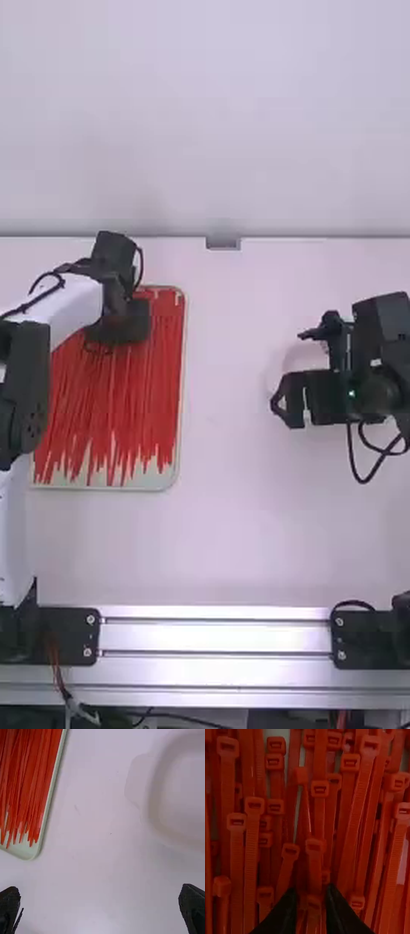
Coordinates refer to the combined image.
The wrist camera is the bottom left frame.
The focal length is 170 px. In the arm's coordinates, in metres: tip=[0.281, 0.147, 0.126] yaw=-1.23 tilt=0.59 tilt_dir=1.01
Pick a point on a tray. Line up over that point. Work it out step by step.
Tray: pixel (26, 850)
Where the gripper would land: (143, 857)
Offset right in the picture ~ -0.220 m
Offset up in the picture ~ 0.003 m
Picture right, in the arm's axes = (cos(yaw), sin(yaw)) = (cos(-1.23), sin(-1.23)) = (0.334, -0.942)
Picture up, in the arm's axes = (-sin(yaw), cos(yaw)) = (0.942, 0.334)
Move = offset right * picture right + offset up * picture up = -0.220 * (0.334, -0.942) + 0.003 * (0.942, 0.334) = (-0.071, 0.208) m
New position = tip + move = (0.281, 0.147) + (-0.071, 0.208) = (0.210, 0.355) m
Distance to move = sqrt((-0.071)**2 + 0.208**2) = 0.220 m
Already lined up (within 0.02 m)? 0.220 >= 0.02, so no
